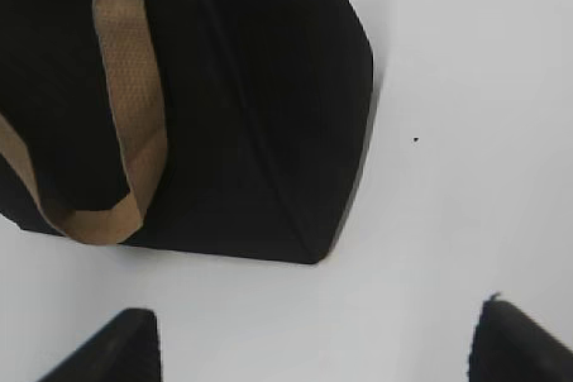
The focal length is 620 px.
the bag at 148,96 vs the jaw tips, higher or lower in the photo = higher
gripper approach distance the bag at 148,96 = 200 mm
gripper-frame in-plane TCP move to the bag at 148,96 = left 76 mm, up 6 mm
